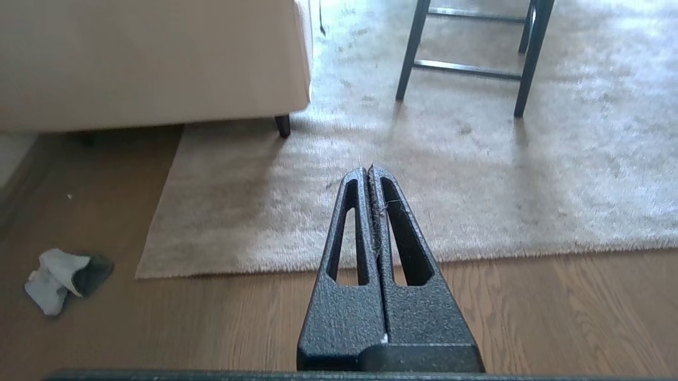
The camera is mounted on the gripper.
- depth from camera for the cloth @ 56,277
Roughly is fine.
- 0.76m.
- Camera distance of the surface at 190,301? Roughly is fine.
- 0.77m.
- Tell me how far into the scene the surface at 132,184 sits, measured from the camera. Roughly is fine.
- 0.99m.
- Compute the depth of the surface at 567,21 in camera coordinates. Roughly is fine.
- 1.34m.
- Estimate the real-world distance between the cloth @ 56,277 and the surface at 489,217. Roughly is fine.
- 1.01m.
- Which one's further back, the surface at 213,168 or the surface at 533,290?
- The surface at 213,168.
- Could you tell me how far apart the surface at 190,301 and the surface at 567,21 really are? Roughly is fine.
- 1.65m.
